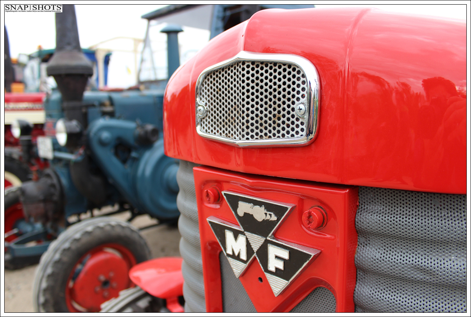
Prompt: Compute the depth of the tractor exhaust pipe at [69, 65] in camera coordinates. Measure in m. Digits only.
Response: 3.03

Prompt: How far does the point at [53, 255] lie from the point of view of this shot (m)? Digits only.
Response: 2.50

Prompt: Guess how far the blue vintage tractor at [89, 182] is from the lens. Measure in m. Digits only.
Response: 3.26

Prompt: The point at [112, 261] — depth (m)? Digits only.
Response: 2.66

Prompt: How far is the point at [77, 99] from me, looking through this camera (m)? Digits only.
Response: 3.21

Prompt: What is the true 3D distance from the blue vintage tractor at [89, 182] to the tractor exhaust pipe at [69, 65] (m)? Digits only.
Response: 0.79

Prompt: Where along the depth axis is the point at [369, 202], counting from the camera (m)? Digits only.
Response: 1.26

